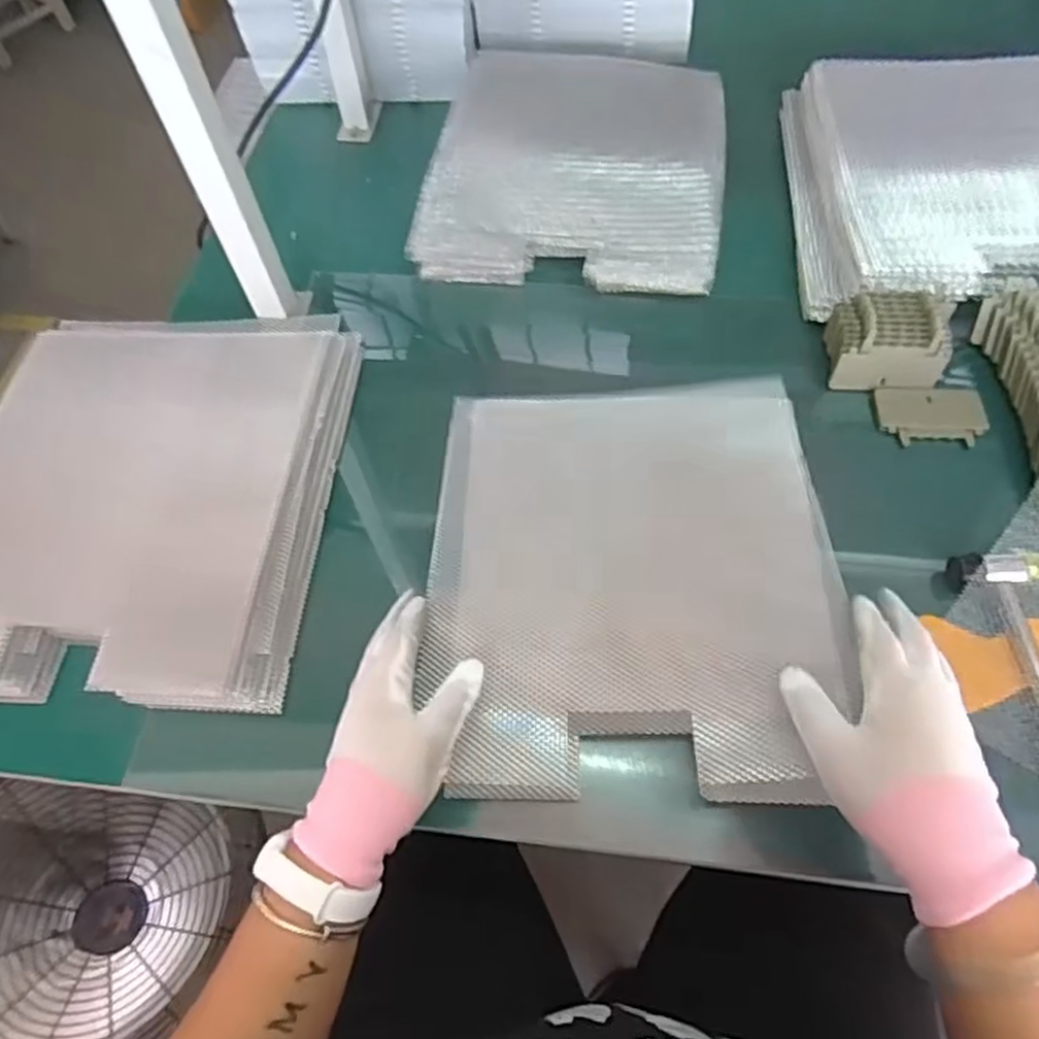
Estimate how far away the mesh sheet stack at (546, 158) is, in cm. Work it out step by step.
Edge pixels: (423, 180), (725, 180)
True size ≈ 32.1 cm
Apparent size = 725 - 423 = 302 px
Focal length ≈ 710 px
Depth = focal length · true size / apparent size = 710 · 32.1 / 302 = 75.5 cm
